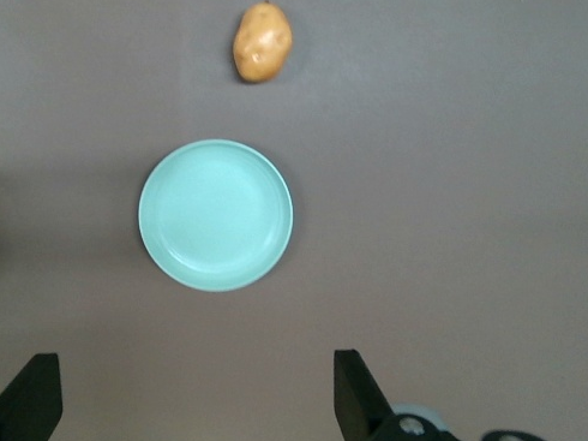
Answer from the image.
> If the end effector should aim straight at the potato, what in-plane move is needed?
Move the gripper 0.043 m right and 0.171 m up.
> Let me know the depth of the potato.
Roughly 0.530 m.
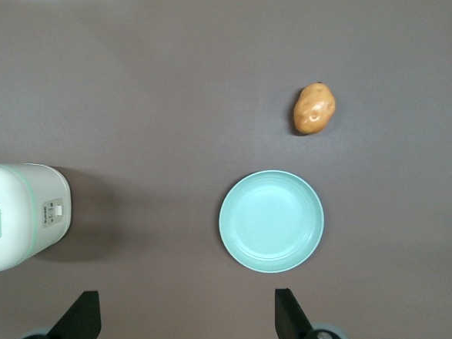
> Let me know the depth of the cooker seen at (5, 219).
Roughly 0.415 m.
